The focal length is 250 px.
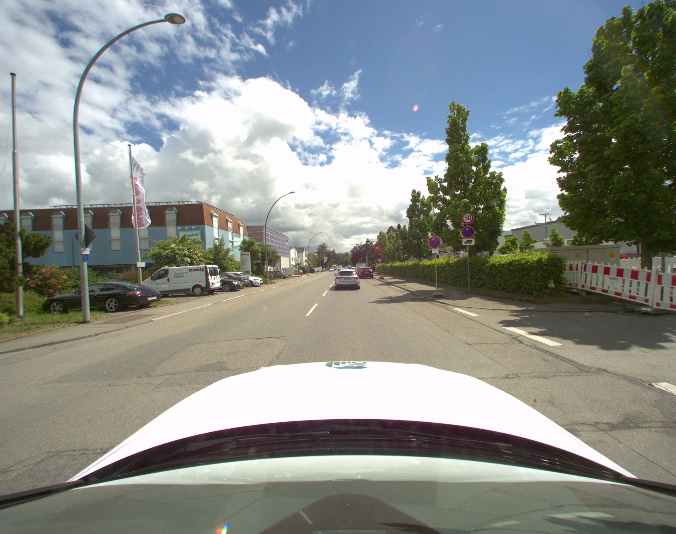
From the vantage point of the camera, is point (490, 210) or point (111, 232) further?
point (111, 232)

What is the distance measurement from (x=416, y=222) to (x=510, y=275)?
44.5 feet

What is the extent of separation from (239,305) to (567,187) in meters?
14.0

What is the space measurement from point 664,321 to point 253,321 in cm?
1009

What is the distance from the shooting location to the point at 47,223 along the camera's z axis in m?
34.0

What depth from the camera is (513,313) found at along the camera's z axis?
7.75 meters

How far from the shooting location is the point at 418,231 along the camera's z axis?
22.9 m

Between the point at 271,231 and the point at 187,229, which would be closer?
the point at 187,229

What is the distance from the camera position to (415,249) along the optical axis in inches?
923

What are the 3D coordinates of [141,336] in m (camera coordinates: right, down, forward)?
(-5.28, 1.83, 6.64)

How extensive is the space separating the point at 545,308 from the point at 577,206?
402 cm

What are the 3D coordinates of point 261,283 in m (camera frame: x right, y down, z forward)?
(-7.93, 1.77, 24.75)

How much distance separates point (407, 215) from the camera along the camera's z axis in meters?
24.1

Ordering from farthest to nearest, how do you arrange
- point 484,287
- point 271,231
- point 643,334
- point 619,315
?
point 271,231 > point 484,287 > point 619,315 > point 643,334

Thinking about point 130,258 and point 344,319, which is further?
point 130,258

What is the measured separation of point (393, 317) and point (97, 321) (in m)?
10.1

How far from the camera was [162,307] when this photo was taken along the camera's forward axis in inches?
472

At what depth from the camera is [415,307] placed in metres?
9.54

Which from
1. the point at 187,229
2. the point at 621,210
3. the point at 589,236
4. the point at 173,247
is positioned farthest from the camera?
the point at 187,229

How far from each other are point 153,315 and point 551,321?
13.1 metres

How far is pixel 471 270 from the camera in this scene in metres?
13.4

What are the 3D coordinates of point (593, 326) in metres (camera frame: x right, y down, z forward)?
(5.74, 1.38, 5.78)

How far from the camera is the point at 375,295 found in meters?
14.0
